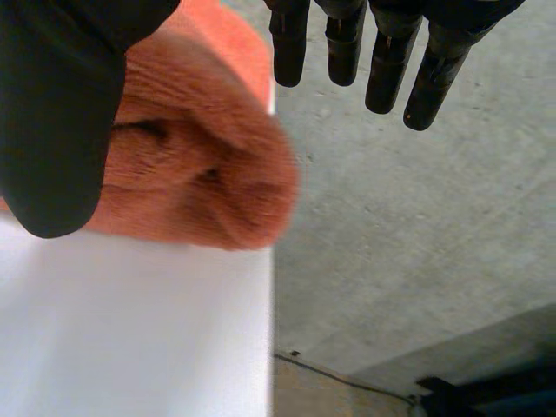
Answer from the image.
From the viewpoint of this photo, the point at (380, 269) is 81cm away.
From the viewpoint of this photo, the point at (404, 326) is 96cm away.
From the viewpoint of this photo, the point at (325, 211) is 70cm away.
